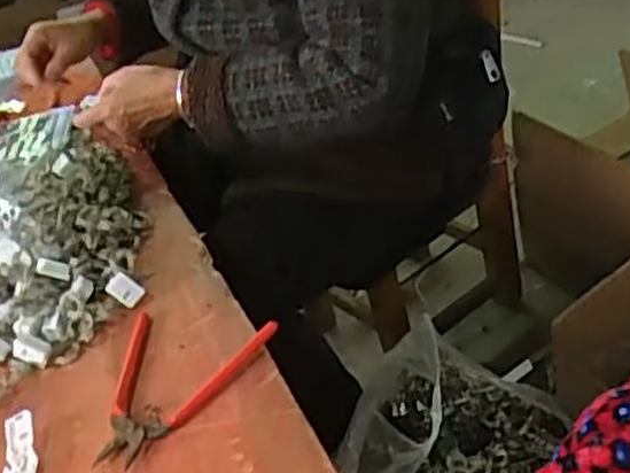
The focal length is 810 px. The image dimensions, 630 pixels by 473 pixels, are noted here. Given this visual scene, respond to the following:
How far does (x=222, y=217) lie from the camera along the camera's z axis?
904mm

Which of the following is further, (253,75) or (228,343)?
(253,75)

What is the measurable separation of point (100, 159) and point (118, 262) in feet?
0.50

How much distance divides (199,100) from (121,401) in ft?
1.22

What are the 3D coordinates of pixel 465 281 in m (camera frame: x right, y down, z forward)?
(0.271, 0.082, 1.441)

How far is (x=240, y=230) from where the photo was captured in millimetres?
912

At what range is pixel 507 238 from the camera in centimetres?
129.8

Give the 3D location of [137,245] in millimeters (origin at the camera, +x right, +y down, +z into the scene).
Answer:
(-163, 8, 755)

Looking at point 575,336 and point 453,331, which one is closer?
point 575,336

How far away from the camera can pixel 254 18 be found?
2.848 feet

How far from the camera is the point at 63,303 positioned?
0.67 metres

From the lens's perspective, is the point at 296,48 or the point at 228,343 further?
the point at 296,48

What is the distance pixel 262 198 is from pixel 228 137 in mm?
75

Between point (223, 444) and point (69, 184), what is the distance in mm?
335

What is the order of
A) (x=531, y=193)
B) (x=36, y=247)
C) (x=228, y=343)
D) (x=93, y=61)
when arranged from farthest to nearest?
(x=531, y=193), (x=93, y=61), (x=36, y=247), (x=228, y=343)

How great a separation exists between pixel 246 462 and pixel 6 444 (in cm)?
18.5

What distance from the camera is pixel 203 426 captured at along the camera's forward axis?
55.8 centimetres

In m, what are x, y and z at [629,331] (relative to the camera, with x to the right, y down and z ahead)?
(0.349, 0.105, 0.876)

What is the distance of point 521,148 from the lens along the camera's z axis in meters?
1.18

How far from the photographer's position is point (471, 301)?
1.26 metres

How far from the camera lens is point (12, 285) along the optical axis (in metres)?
0.72

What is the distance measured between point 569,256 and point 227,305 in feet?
2.75

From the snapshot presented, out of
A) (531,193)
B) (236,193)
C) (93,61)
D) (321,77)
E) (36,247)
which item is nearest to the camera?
(36,247)
